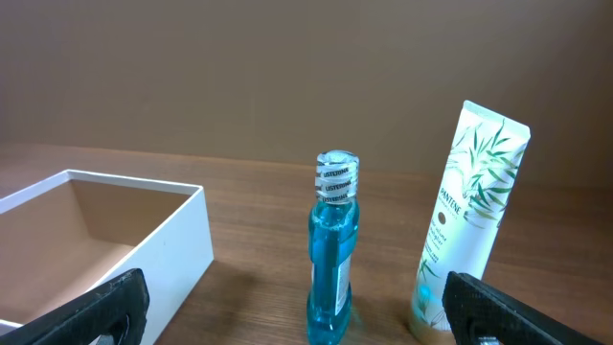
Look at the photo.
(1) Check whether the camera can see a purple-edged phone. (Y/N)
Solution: N.
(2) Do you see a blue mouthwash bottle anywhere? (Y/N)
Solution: Y.
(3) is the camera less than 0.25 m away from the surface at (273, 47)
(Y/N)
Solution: N.
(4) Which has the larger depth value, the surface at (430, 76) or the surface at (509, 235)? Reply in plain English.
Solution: Looking at the surface at (430, 76) and the surface at (509, 235), the one further back is the surface at (430, 76).
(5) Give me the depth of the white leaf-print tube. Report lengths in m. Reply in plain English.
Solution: The z-distance from the camera to the white leaf-print tube is 0.211 m.
